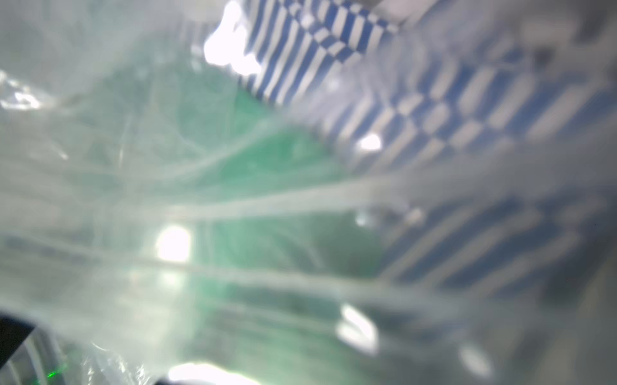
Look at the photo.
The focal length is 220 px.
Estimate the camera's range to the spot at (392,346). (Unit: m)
0.072 m
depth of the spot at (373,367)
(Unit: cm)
11.7 cm
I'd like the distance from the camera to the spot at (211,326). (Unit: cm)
15.9 cm
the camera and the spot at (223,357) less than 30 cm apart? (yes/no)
Yes
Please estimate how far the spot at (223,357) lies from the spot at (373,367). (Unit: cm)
9.9 cm
